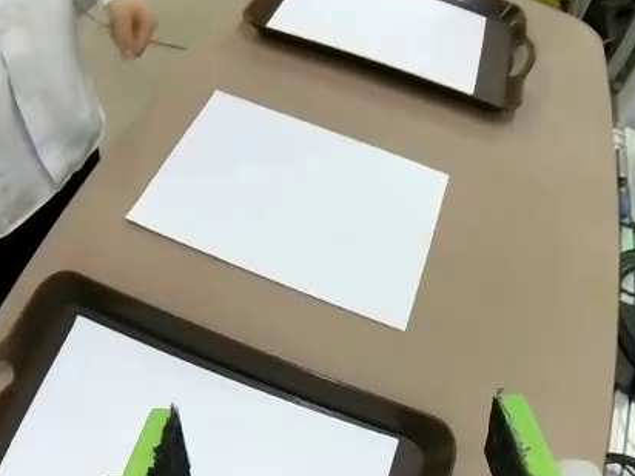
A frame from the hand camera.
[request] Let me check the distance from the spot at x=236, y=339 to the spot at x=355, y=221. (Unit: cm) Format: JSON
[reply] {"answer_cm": 19.2}
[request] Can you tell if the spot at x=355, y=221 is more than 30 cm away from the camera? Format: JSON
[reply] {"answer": true}
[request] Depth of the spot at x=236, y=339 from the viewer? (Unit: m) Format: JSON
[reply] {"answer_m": 0.458}
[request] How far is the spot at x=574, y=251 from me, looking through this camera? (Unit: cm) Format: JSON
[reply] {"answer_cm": 60.8}
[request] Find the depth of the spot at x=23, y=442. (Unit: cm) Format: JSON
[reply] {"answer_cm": 40.4}
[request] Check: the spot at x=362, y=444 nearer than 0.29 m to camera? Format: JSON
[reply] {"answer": false}
